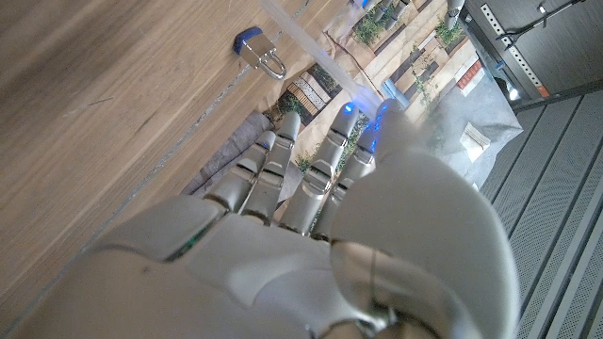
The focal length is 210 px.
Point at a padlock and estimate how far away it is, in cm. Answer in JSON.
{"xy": [254, 47], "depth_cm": 30.0}
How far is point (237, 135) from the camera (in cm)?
64.8
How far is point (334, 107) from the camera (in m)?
0.71
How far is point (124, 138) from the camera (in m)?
0.24
